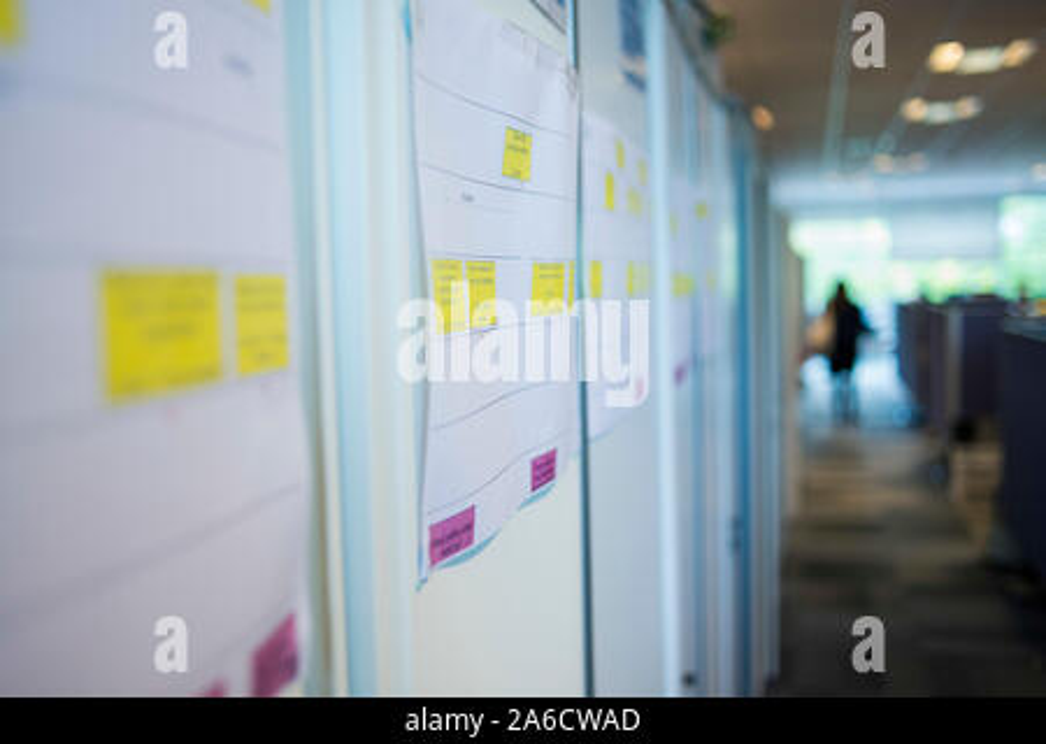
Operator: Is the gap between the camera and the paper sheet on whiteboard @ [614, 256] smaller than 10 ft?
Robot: yes
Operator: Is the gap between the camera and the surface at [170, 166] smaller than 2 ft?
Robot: no
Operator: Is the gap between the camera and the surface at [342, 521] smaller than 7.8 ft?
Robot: yes
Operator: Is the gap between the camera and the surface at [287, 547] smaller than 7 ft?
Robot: yes
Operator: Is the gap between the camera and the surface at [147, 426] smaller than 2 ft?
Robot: no
